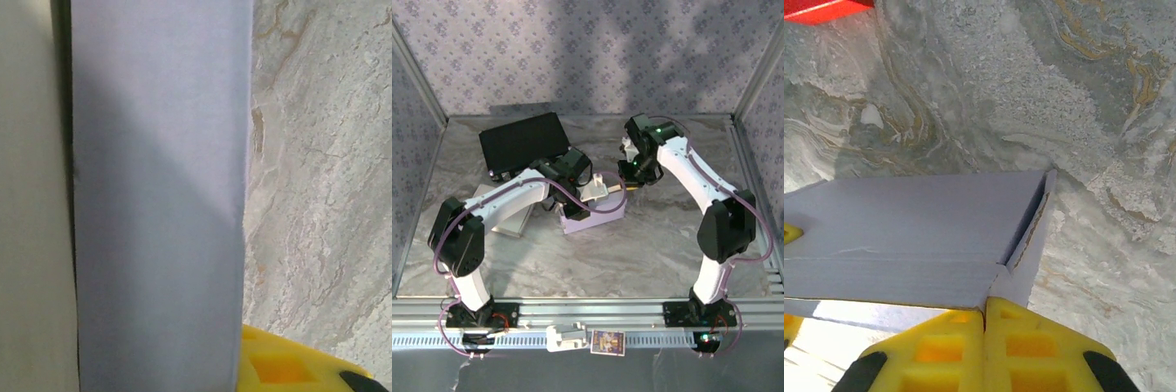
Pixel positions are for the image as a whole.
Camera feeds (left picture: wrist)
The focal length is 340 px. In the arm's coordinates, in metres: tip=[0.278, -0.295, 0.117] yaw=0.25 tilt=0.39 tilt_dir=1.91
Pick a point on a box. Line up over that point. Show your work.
Box: pixel (159, 218)
Going straight down, the gripper lands at: (155, 338)
Gap right in the picture ≈ 0.002 m
Gap up in the picture ≈ 0.036 m
Picture right, in the arm's axes = (cos(yaw), sin(yaw)) = (cos(0.25), sin(0.25)) = (0.969, 0.247)
Picture up, in the arm's axes = (-sin(yaw), cos(yaw)) = (-0.247, 0.969)
Move = gap right × picture right + gap up × picture up = 0.002 × (0.969, 0.247) + 0.036 × (-0.247, 0.969) = (-0.007, 0.035) m
New position = tip + move = (0.278, -0.295) + (-0.007, 0.035) = (0.271, -0.260) m
Distance to move = √((-0.007)² + 0.035²) = 0.036 m
Lined up before moving (within 0.02 m)? 0.036 ≥ 0.02, so no
